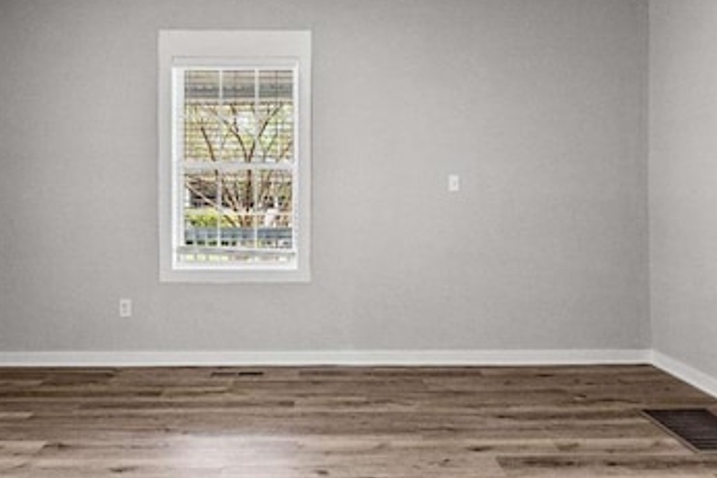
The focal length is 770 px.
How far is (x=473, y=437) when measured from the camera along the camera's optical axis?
12.5 ft

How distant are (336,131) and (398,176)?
53cm

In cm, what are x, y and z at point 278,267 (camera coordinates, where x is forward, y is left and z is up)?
(535, 56, -20)

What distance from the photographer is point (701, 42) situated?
4.67 metres

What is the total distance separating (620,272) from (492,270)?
0.90 meters

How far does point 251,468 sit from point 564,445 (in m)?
1.46

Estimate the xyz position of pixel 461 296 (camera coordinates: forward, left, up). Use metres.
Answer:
(5.40, -0.70, -0.40)

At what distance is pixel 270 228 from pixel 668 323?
2.74 meters

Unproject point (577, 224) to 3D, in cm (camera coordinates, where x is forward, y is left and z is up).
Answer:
(543, -151, 11)

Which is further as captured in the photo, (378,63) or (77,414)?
(378,63)

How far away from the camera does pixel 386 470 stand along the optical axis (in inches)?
132

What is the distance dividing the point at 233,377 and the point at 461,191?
78.2 inches

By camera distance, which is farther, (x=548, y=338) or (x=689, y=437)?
(x=548, y=338)

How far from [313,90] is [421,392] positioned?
84.0 inches

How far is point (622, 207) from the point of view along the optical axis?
17.9 feet

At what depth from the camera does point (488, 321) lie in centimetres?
543

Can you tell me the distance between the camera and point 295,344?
5.38 meters

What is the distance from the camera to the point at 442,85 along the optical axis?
17.5 feet

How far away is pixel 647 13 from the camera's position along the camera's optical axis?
5383 millimetres

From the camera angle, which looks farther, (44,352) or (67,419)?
(44,352)

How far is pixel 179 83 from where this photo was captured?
17.2 feet
